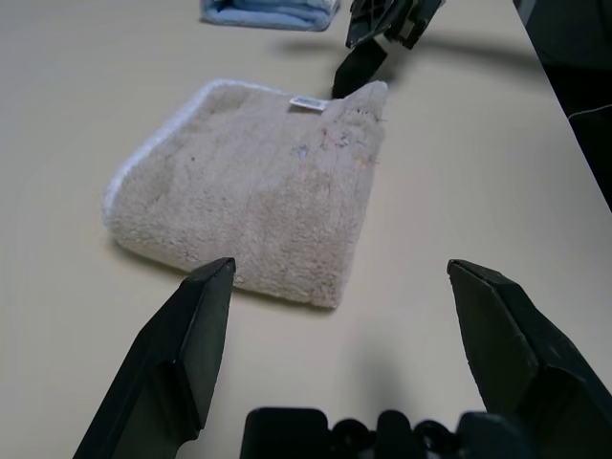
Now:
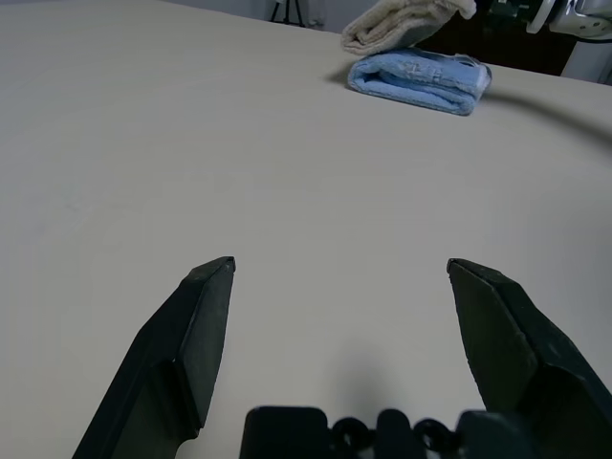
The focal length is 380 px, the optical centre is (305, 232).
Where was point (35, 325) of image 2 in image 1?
out of view
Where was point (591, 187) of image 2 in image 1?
[448, 89]
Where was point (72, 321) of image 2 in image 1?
out of view
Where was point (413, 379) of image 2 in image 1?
[292, 336]
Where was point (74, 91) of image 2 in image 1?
out of view
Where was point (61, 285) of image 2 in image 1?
out of view
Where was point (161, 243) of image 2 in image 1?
out of view
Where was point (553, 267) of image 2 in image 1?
[417, 181]
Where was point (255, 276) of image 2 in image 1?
[114, 274]
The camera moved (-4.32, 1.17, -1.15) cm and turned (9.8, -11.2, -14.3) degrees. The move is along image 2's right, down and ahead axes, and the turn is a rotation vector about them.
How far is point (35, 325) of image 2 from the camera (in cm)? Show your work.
In image 1: out of view, so can't triangulate
Depth by eye ≈ 20.6 cm
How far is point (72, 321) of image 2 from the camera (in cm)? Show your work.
In image 1: out of view, so can't triangulate
Depth by eye ≈ 21.0 cm
